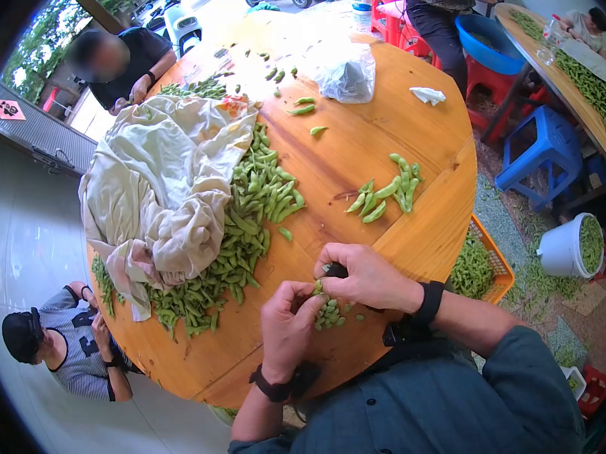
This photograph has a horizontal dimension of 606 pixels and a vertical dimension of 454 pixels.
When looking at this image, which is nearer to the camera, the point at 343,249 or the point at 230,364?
the point at 343,249

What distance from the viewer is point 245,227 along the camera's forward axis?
35.7cm

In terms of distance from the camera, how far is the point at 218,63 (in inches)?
22.49

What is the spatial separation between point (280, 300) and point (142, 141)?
0.392 meters

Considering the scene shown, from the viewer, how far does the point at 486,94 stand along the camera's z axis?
995mm

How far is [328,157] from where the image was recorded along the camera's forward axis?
0.388 m

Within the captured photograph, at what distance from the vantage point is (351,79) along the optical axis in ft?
1.126

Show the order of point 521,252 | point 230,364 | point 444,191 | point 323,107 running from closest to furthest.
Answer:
1. point 444,191
2. point 230,364
3. point 323,107
4. point 521,252

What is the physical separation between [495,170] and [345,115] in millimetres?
1132

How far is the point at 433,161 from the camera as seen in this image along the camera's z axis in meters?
0.334

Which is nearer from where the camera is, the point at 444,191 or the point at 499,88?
the point at 444,191

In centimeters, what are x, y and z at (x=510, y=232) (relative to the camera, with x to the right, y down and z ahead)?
(109.6, 2.9, 86.7)

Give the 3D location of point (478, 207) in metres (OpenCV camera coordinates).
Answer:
(0.897, -0.103, 0.945)

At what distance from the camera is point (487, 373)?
16.5 centimetres

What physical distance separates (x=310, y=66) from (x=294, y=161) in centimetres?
26.8

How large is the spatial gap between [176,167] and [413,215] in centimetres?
41.3

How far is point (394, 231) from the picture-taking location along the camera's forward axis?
0.332 meters

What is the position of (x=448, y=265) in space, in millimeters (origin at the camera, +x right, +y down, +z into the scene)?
(220, 59, 301)

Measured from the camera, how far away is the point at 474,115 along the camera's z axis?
1044mm

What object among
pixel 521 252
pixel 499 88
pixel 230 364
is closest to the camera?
pixel 230 364

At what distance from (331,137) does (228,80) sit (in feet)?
1.291

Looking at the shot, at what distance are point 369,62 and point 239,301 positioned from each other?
55.2 centimetres
